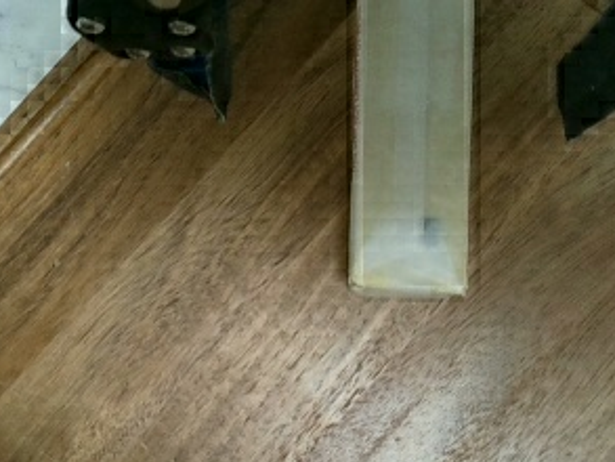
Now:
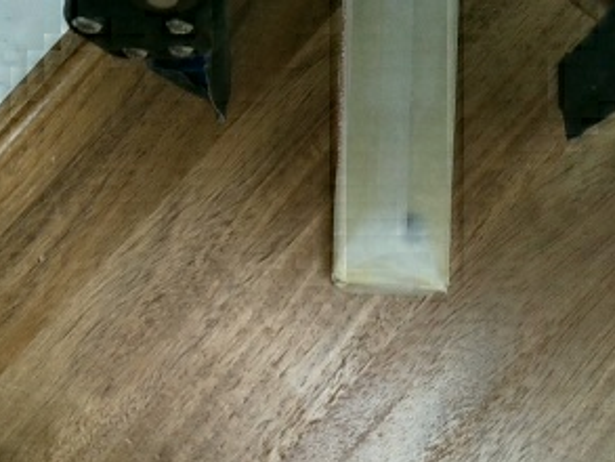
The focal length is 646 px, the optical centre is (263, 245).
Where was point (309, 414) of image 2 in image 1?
[325, 418]
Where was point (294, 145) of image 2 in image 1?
[309, 149]
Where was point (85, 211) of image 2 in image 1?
[99, 215]
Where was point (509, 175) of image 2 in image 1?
[525, 177]
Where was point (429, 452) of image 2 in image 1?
[447, 456]
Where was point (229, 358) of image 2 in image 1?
[244, 362]
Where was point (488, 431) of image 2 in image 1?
[506, 435]
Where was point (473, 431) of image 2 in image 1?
[491, 435]
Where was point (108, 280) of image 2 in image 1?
[123, 284]
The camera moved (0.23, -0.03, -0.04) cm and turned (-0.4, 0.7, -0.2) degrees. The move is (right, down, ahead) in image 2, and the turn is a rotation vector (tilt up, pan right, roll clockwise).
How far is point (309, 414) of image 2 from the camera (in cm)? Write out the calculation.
Match in image 1: (325, 418)
Lens distortion: small
With the camera's turn undone = (325, 418) rotated by (0.4, -0.7, 0.2) degrees = (316, 413)
Shift in x = 316 - 309 = 7 px, too small to triangulate
Depth by eye: about 20.7 cm
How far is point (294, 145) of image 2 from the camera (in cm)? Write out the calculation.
Match in image 1: (309, 149)
Lens distortion: small
With the camera's turn undone = (309, 149) rotated by (0.4, -0.7, 0.2) degrees = (301, 145)
Shift in x = 301 - 294 = 7 px, too small to triangulate
Depth by eye: about 21.6 cm
